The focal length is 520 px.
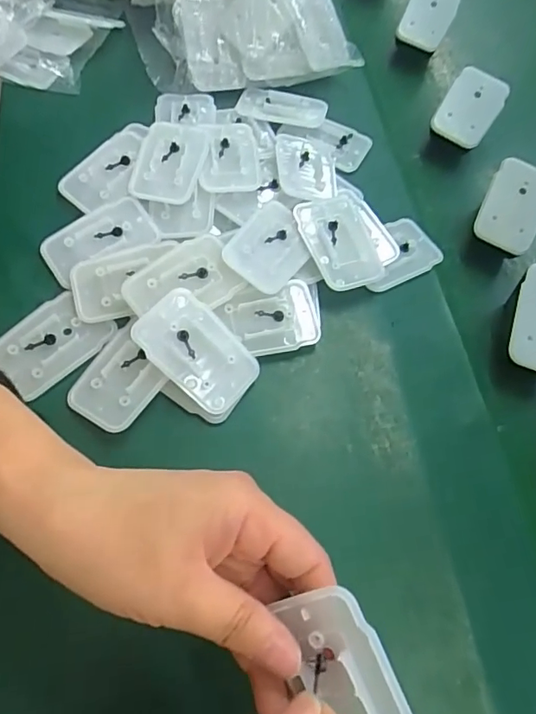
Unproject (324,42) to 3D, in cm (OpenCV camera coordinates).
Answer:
(4.4, -24.1, 39.6)

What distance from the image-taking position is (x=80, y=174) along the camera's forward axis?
34.8cm

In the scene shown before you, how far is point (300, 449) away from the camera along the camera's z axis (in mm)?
291

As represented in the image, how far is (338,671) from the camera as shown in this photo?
18.8 cm

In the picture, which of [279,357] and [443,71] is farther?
[443,71]

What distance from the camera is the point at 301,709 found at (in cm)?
17.4

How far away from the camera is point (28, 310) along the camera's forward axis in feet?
0.994

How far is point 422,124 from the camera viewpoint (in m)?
0.440

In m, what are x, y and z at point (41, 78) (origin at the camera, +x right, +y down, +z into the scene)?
(-0.169, -0.208, 0.386)

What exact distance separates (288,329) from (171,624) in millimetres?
178

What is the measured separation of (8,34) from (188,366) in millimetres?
293

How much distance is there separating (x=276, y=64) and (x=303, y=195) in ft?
0.407

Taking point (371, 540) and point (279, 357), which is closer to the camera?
point (371, 540)

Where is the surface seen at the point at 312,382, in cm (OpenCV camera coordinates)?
(2.7, 1.5, 31.0)

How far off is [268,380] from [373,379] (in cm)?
6.4

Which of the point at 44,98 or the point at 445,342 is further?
the point at 44,98

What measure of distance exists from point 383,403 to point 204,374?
10.7 centimetres

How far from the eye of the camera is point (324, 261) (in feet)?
1.080

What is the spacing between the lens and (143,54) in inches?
16.06

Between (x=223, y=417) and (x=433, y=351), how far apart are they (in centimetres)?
13.7

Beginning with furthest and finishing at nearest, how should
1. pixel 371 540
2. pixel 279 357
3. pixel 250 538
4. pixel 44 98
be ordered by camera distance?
pixel 44 98
pixel 279 357
pixel 371 540
pixel 250 538

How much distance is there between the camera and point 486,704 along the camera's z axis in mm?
239

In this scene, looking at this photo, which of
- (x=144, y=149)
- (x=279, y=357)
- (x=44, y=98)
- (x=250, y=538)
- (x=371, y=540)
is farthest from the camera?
(x=44, y=98)
